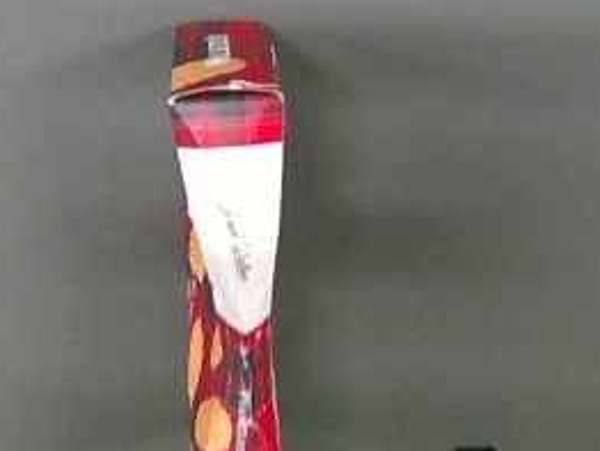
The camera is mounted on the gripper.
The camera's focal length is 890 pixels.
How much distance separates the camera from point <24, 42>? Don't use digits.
three hundred ninety-seven millimetres

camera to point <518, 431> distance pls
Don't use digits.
five hundred fifteen millimetres

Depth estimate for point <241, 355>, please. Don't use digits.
three hundred fifty millimetres

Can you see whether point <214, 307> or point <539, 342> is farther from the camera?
point <539, 342>

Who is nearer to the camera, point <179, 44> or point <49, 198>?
point <179, 44>

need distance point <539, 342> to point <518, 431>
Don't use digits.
sixty millimetres

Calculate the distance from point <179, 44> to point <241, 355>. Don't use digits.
one hundred thirty-two millimetres

